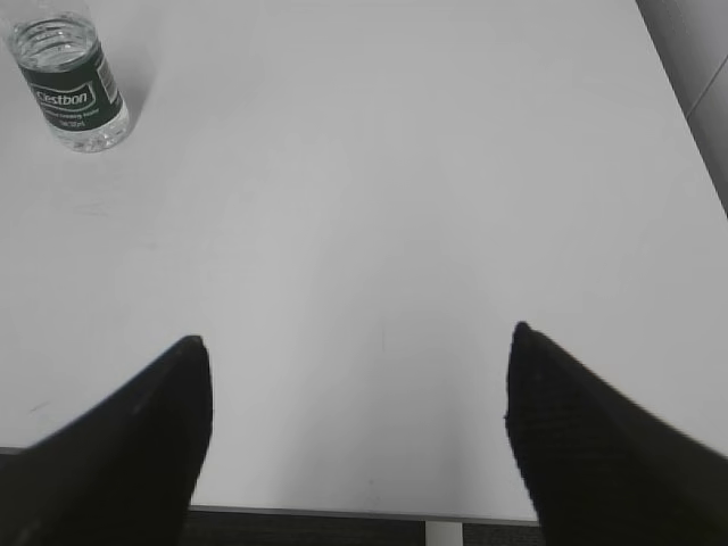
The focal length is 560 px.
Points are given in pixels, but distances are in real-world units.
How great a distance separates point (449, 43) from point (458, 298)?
29.2 cm

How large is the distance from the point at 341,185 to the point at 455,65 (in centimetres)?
19.1

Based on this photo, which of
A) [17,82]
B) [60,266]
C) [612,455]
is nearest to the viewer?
[612,455]

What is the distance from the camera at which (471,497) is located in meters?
0.315

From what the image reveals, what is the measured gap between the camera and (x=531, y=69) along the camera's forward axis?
1.771ft

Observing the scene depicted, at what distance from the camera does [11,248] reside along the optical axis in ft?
1.249

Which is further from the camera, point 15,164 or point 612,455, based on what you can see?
point 15,164

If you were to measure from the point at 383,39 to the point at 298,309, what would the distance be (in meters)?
0.311

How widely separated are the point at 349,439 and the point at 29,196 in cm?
28.9

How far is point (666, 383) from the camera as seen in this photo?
0.364 meters

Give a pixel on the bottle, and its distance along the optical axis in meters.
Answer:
(71, 81), 0.380 meters

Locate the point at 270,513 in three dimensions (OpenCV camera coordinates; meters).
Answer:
(-0.052, 0.142, 0.305)

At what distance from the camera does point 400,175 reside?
1.473 ft

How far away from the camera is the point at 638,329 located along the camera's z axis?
38.6 cm

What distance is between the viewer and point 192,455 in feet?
0.350

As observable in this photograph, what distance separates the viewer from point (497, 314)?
38.3 centimetres

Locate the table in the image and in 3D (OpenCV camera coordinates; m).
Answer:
(374, 205), at (0.006, -0.036, 0.429)

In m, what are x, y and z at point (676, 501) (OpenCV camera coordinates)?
(0.035, 0.028, 0.063)

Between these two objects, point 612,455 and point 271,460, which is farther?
point 271,460
